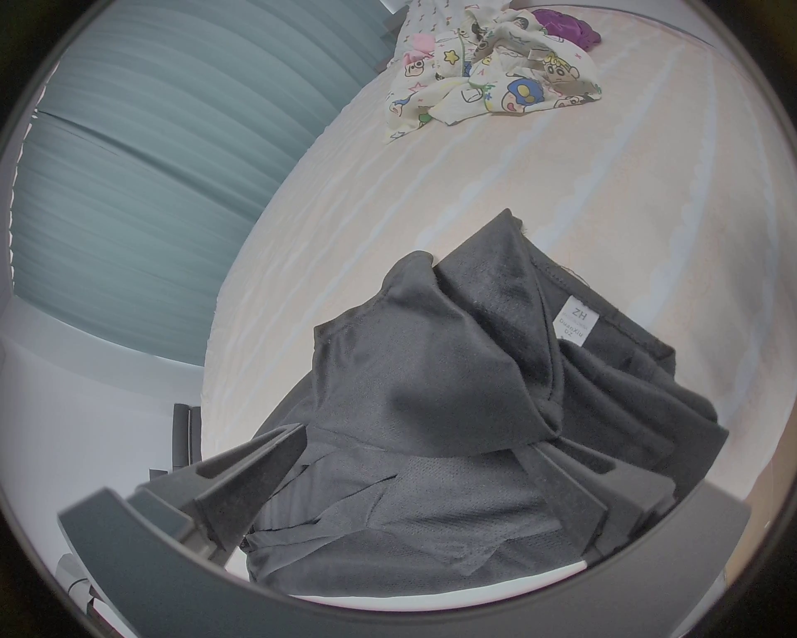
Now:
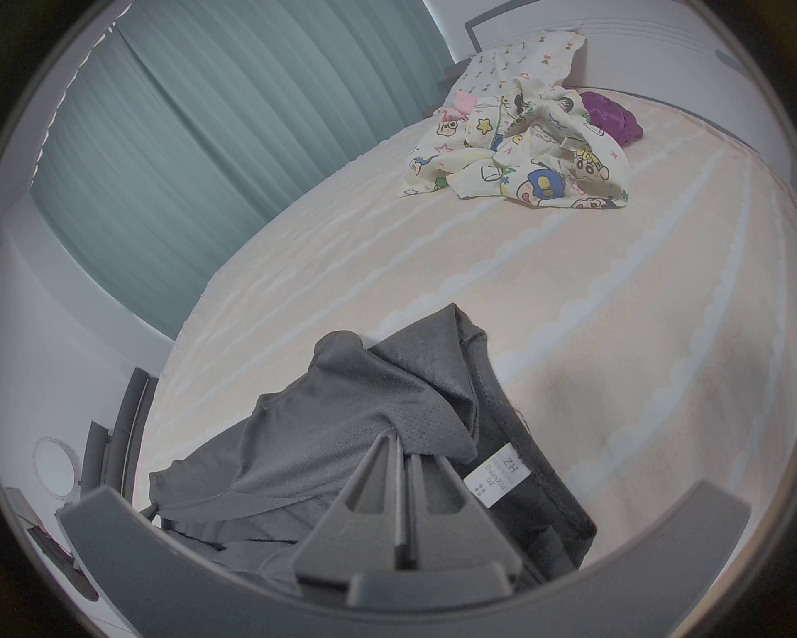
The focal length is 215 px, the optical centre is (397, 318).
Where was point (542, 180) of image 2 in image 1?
[521, 88]
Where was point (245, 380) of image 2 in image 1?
[292, 352]
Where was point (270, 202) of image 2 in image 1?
[251, 202]
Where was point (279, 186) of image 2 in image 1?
[255, 185]
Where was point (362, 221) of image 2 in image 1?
[358, 175]
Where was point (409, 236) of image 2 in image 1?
[412, 169]
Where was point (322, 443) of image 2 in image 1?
[400, 353]
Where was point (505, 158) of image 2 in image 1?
[480, 78]
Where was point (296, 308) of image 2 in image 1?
[321, 269]
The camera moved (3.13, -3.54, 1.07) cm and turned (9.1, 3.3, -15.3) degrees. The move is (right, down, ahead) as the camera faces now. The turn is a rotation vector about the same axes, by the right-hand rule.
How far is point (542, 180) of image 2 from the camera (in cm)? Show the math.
Match in image 1: (521, 88)
Lens distortion: too large to triangulate
Depth: about 15.6 cm
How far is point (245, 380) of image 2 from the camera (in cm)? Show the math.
Match in image 1: (292, 352)
Lens distortion: too large to triangulate
Depth: about 23.8 cm
